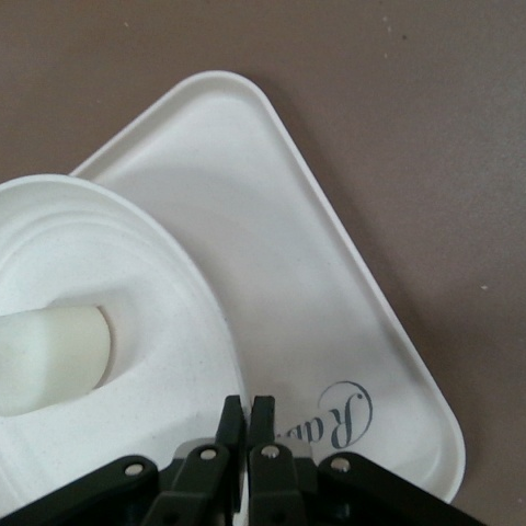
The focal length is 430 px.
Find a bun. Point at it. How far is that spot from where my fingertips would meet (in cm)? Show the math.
Where the fingertips would meet: pixel (249, 419), depth: about 16.4 cm
Bun: pixel (35, 356), depth: about 16.3 cm
Ahead = object depth - fingertip depth = 16.3 - 16.4 = -0.1 cm
Right of the fingertips: about -8.3 cm
Down from the fingertips: about -2.4 cm
Straight-line distance = sqrt(ahead^2 + right^2 + down^2) = sqrt((-0.1)^2 + (-8.3)^2 + (-2.4)^2) = 8.6 cm
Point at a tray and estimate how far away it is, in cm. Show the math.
Position in the image: (286, 274)
Edges: (148, 109), (454, 497)
Apparent size = sqrt((454 - 148)^2 + (497 - 109)^2) = 494 px
Physical size: about 21.9 cm
Depth = focal length * physical size / apparent size = 430 * 21.9 / 494 = 19.1 cm
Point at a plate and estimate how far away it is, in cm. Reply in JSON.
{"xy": [35, 241], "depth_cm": 18.0}
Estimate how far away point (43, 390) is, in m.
0.164
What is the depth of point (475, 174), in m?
0.174
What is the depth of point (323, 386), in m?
0.192
